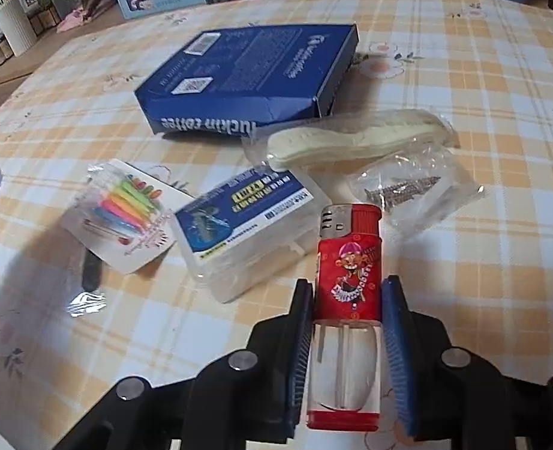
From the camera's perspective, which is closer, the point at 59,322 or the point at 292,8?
the point at 59,322

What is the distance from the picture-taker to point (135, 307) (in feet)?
0.658

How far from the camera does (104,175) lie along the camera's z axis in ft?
0.878

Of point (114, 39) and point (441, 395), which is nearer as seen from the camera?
point (441, 395)

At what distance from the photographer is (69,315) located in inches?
8.19

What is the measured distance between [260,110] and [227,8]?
35.1 cm

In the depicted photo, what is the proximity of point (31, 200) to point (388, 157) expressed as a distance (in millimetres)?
315

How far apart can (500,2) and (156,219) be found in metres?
0.467

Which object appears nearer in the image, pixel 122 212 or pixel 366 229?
pixel 366 229

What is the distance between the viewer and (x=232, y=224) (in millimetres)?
183

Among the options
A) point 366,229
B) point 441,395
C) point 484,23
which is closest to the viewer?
point 441,395

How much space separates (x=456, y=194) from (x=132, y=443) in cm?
19.3

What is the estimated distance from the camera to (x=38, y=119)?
40.9 cm

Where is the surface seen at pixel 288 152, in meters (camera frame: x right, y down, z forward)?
(0.006, -0.038, 0.193)

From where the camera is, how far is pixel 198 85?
0.841 ft

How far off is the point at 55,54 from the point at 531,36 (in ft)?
2.700

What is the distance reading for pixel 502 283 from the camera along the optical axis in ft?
0.511

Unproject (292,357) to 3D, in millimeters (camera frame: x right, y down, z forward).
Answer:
(3, 32, 85)

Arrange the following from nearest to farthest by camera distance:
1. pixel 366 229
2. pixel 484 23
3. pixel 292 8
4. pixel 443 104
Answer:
1. pixel 366 229
2. pixel 443 104
3. pixel 484 23
4. pixel 292 8

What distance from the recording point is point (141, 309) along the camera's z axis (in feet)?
0.652

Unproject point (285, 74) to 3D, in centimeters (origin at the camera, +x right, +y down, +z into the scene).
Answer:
(0.3, -10.0, 23.3)

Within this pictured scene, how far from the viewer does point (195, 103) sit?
0.790 feet
